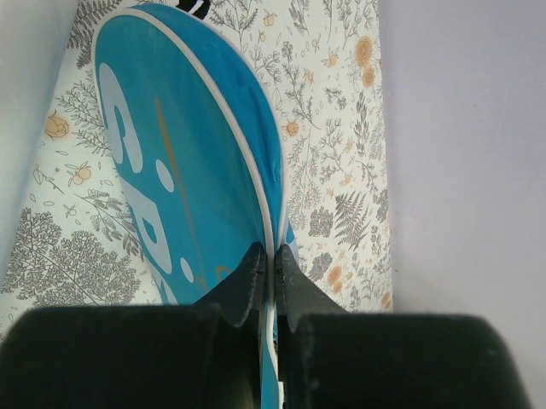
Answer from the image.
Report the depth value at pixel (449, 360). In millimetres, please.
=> About 30 mm from the camera.
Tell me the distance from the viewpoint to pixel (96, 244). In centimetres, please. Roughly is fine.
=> 32 cm or so.
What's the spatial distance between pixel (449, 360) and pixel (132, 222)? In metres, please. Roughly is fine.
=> I'd say 0.34 m.
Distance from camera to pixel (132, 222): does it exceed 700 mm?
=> No
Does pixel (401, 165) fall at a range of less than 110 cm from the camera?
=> Yes
